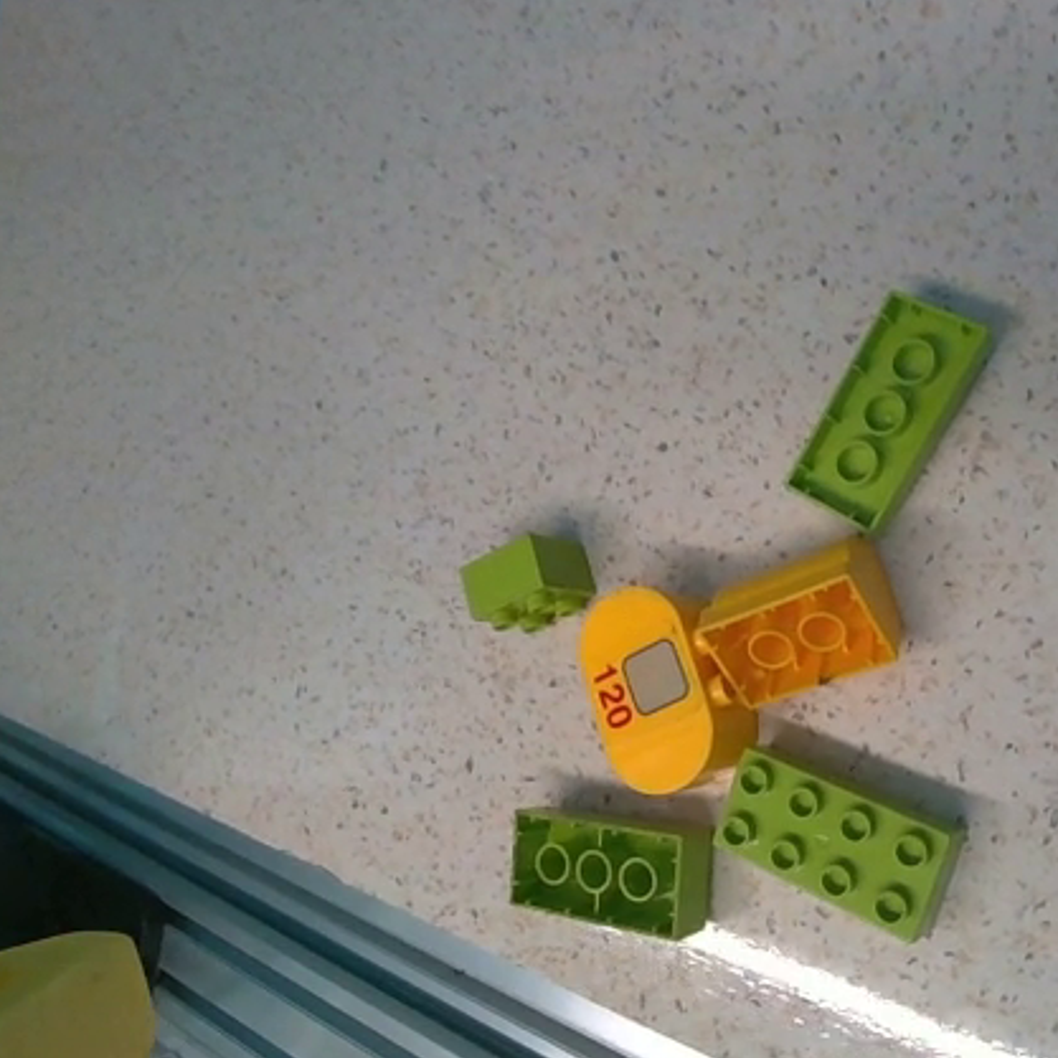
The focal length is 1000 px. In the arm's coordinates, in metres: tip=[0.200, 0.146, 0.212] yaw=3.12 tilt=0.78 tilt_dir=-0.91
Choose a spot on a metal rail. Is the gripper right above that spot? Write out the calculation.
Metal rail: at (313, 1008)
Where the gripper would land: (1036, 812)
Offset right in the image ≈ -0.286 m
Offset up in the image ≈ -0.091 m
Image right, in the arm's axes = (cos(yaw), sin(yaw)) = (cos(3.12), sin(3.12)) = (-1.000, 0.022)
Image up, in the arm's axes = (-sin(yaw), cos(yaw)) = (-0.022, -1.000)
Move = offset right * image right + offset up * image up = -0.286 * (-1.000, 0.022) + (-0.091) * (-0.022, -1.000) = (0.288, 0.085) m
Goal = tip + move = (0.200, 0.146) + (0.288, 0.085) = (0.488, 0.231) m
Length of the move = sqrt(0.288^2 + 0.085^2) = 0.300 m
Lined up (within 0.02 m)? 0.300 >= 0.02, so no
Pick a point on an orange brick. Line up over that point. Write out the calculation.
Orange brick: at (800, 633)
Where the gripper would land: (1036, 812)
Offset right in the image ≈ -0.055 m
Offset up in the image ≈ 0.050 m
Image right, in the arm's axes = (cos(yaw), sin(yaw)) = (cos(3.12), sin(3.12)) = (-1.000, 0.022)
Image up, in the arm's axes = (-sin(yaw), cos(yaw)) = (-0.022, -1.000)
Move = offset right * image right + offset up * image up = -0.055 * (-1.000, 0.022) + 0.050 * (-0.022, -1.000) = (0.054, -0.051) m
Goal = tip + move = (0.200, 0.146) + (0.054, -0.051) = (0.254, 0.095) m
Length of the move = sqrt(0.054^2 + (-0.051)^2) = 0.074 m
Already lined up (within 0.02 m)? 0.074 >= 0.02, so no
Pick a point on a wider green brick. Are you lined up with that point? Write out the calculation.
Wider green brick: at (841, 843)
Where the gripper would land: (1036, 812)
Offset right in the image ≈ -0.049 m
Offset up in the image ≈ -0.009 m
Image right, in the arm's axes = (cos(yaw), sin(yaw)) = (cos(3.12), sin(3.12)) = (-1.000, 0.022)
Image up, in the arm's axes = (-sin(yaw), cos(yaw)) = (-0.022, -1.000)
Move = offset right * image right + offset up * image up = -0.049 * (-1.000, 0.022) + (-0.009) * (-0.022, -1.000) = (0.049, 0.008) m
Goal = tip + move = (0.200, 0.146) + (0.049, 0.008) = (0.249, 0.154) m
Length of the move = sqrt(0.049^2 + 0.008^2) = 0.050 m
Lined up (within 0.02 m)? 0.050 >= 0.02, so no
